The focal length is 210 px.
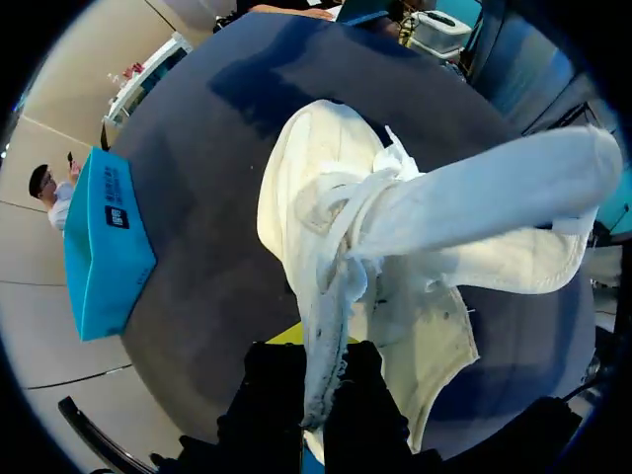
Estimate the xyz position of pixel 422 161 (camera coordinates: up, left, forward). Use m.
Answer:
(0.104, -0.139, 0.230)

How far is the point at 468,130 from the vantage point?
21.7cm

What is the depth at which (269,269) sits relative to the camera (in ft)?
0.843

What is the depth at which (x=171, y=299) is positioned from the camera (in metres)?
0.291

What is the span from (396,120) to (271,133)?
184 millimetres

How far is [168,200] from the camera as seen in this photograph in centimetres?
31.2

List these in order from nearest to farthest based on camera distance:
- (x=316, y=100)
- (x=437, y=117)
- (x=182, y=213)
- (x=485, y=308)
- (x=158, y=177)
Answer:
(x=485, y=308) → (x=437, y=117) → (x=316, y=100) → (x=182, y=213) → (x=158, y=177)

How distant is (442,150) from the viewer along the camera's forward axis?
0.225m

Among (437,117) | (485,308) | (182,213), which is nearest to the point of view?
(485,308)

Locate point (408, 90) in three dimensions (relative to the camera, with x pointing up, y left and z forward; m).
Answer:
(0.240, -0.149, 0.242)

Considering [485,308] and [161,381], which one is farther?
[161,381]

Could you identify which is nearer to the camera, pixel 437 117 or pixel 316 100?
pixel 437 117

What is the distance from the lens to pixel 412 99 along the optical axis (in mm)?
239

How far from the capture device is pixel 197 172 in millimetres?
302

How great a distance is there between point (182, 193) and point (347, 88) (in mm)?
326

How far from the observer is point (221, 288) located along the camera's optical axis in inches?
10.60

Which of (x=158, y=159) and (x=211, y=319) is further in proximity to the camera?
(x=158, y=159)

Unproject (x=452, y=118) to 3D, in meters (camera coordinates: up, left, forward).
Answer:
(0.188, -0.211, 0.224)

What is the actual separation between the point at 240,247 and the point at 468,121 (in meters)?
0.394

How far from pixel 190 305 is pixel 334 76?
0.446 metres

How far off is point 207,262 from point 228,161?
0.516ft

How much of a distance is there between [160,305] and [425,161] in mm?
487

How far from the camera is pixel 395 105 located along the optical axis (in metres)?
0.244
